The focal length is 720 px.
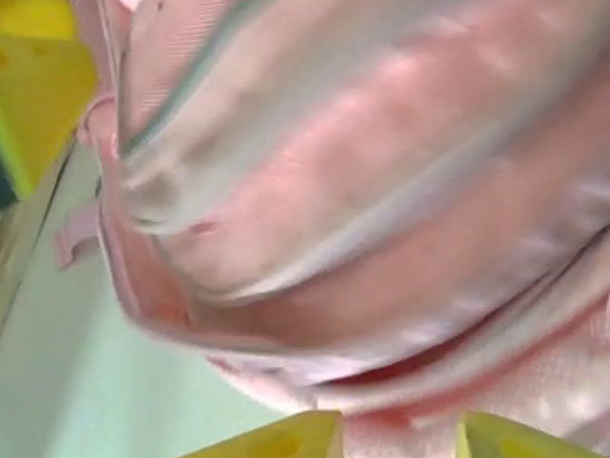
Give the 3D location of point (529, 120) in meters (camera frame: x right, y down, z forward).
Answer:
(0.063, -0.030, 0.195)

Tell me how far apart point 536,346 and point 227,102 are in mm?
128

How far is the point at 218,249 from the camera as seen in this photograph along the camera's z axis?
275 millimetres

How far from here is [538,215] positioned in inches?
7.78

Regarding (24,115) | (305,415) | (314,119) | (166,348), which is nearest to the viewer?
(305,415)

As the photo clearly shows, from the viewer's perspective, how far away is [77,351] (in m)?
0.455

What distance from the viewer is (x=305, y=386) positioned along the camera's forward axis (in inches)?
10.21

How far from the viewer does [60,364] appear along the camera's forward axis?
0.463 metres

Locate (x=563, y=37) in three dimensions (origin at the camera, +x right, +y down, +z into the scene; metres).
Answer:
(0.072, -0.053, 0.188)

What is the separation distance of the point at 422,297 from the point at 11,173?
0.395ft

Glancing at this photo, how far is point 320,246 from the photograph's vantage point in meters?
0.239

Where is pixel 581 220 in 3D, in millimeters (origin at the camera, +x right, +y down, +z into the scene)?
(80, -2, 198)

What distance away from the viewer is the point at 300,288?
0.255 m

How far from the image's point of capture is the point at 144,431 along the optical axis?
1.338 ft

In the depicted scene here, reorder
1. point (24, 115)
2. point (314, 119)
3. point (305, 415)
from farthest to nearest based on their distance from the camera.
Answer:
point (314, 119), point (24, 115), point (305, 415)

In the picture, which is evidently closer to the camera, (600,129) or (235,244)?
(600,129)

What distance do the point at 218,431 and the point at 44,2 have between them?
235mm

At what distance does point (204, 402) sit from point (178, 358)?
1.18 inches

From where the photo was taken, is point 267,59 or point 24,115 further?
point 267,59

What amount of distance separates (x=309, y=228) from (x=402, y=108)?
0.175ft

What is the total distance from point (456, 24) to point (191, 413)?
0.863 ft

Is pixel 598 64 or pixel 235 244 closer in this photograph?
pixel 598 64

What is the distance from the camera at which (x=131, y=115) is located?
29.2 cm
